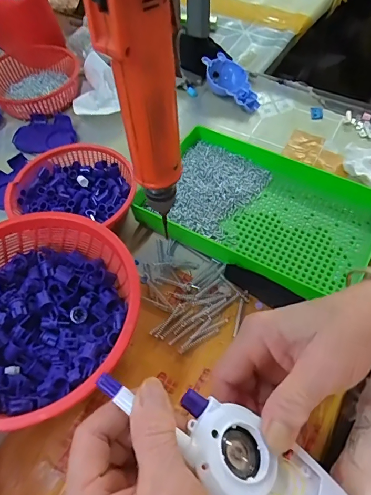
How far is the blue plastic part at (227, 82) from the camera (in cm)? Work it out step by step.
Opposite edges: (202, 62), (259, 102)
True span ~ 10.2 cm
Apparent span = sqrt((259 - 202)**2 + (102 - 62)**2) = 70 px
Focal length ~ 380 px
Depth = focal length * true span / apparent span = 380 * 10.2 / 70 = 55.4 cm
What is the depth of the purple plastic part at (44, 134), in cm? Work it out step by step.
Opposite edges: (12, 142), (72, 123)
True span ~ 8.7 cm
Apparent span = sqrt((72 - 12)**2 + (142 - 123)**2) = 63 px
Depth = focal length * true span / apparent span = 380 * 8.7 / 63 = 52.5 cm
